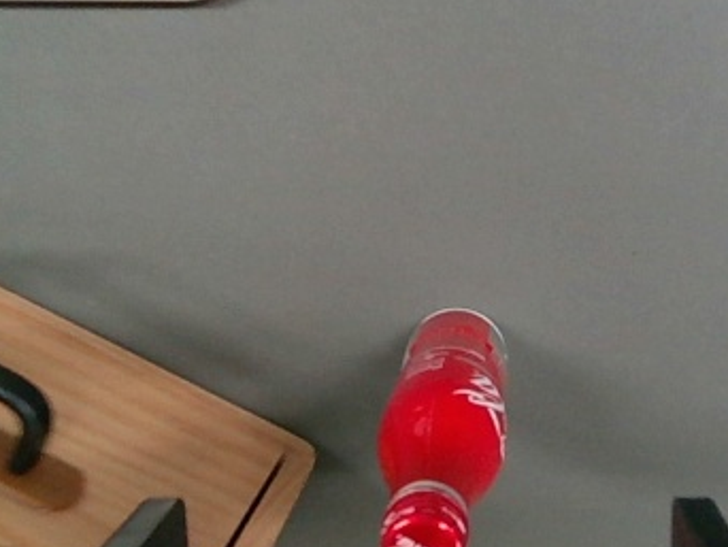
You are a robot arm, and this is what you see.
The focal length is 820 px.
Q: please estimate depth for the bottle at (x=443, y=439)
Tell me briefly.
A: 30.6 cm from the camera.
